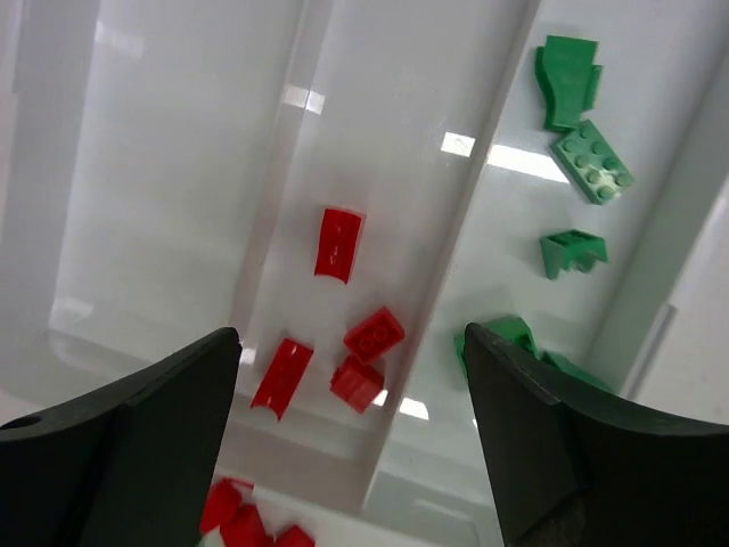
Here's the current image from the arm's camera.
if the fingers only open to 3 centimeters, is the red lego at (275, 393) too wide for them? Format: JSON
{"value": false}
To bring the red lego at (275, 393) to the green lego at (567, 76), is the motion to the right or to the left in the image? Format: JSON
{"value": "right"}
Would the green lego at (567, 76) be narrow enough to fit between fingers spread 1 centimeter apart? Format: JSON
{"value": false}
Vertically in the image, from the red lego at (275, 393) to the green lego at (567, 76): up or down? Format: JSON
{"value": "up"}
